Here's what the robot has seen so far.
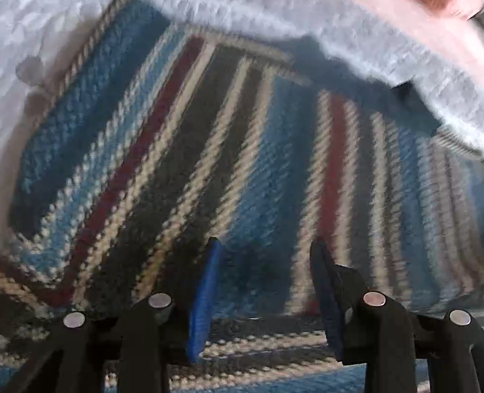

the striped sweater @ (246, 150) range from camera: 16 cm
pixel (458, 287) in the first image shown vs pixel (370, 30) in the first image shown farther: pixel (370, 30) in the first image shown
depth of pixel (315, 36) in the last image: 26 cm
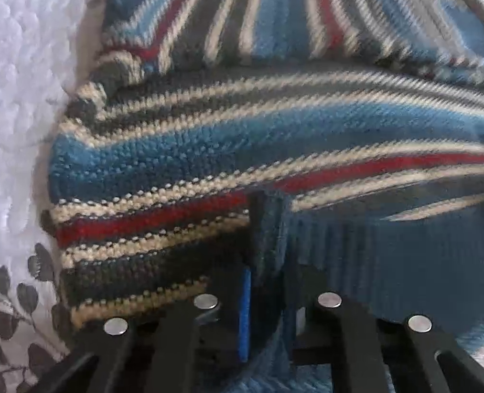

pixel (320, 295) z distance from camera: 8 cm
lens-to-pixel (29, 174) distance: 14 cm
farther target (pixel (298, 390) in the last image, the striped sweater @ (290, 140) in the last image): the striped sweater @ (290, 140) in the last image
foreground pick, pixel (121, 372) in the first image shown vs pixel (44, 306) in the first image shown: pixel (121, 372) in the first image shown
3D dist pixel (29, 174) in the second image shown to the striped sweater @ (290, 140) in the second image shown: 16 cm
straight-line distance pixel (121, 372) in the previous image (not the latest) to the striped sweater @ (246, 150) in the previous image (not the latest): 13 cm
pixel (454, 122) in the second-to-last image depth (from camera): 32 cm
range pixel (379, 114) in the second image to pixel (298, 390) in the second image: 17 cm
